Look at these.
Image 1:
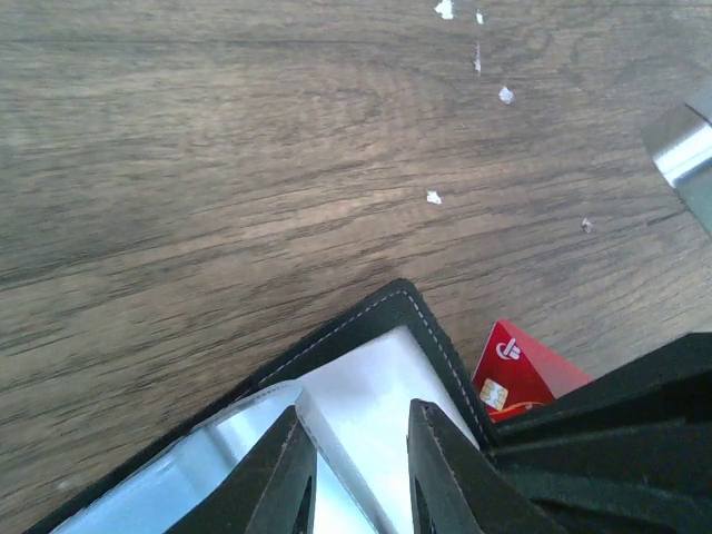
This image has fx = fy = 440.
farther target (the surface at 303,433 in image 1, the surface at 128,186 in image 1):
the surface at 128,186 in image 1
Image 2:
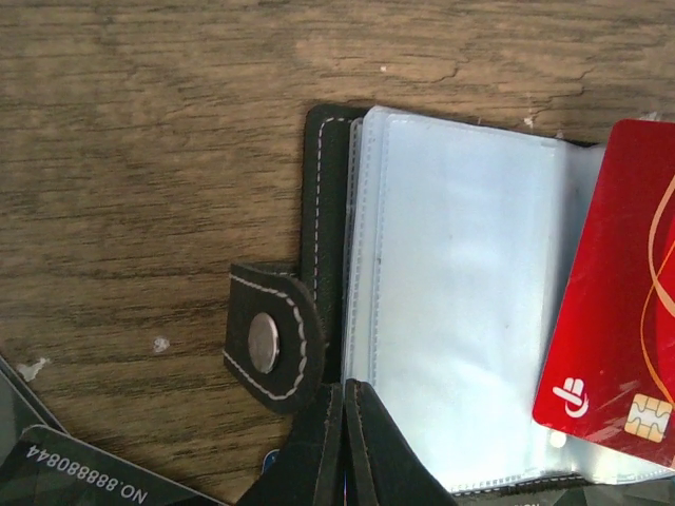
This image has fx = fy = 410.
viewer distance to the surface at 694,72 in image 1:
9.4 in
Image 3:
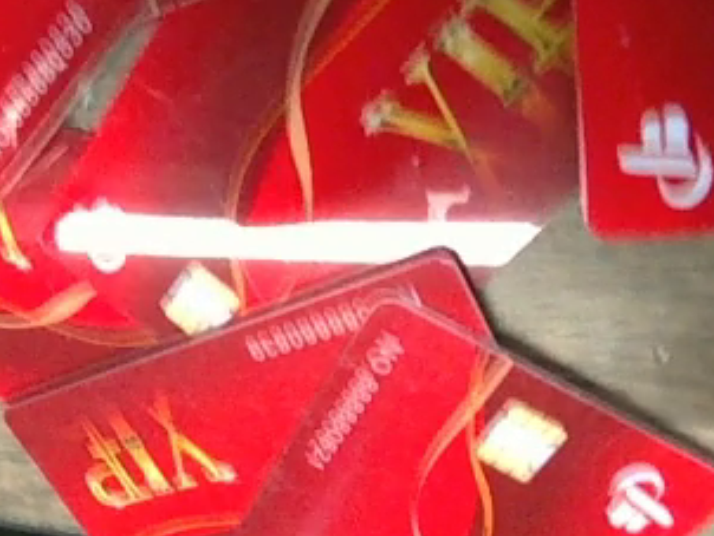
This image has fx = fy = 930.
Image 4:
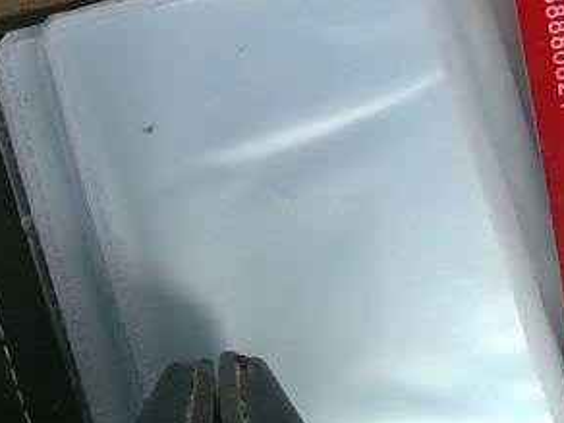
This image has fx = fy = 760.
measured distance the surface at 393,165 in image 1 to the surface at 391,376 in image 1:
3.0 in
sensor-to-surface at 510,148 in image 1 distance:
7.1 in
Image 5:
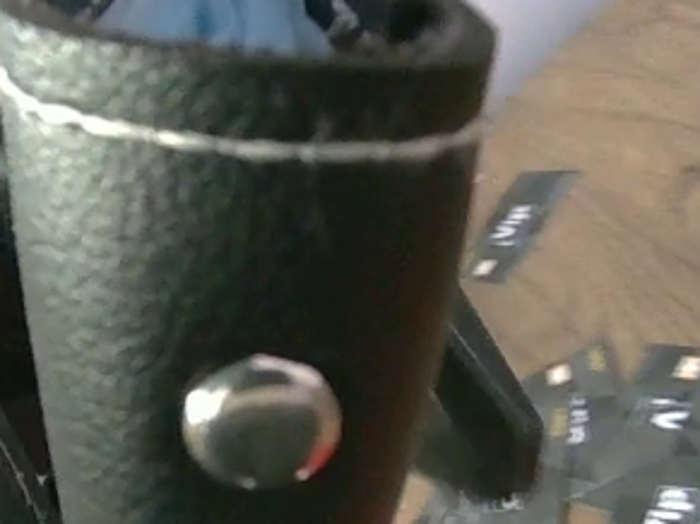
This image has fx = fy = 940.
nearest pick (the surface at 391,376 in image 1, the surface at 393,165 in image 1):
the surface at 391,376 in image 1
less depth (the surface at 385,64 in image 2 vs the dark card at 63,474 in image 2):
the dark card at 63,474 in image 2
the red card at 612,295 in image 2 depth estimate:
4.3 in
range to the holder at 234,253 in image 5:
1.6 in
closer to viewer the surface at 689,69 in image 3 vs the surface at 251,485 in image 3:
the surface at 689,69 in image 3
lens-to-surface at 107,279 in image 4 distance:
3.7 in
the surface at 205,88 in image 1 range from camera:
5.5 in
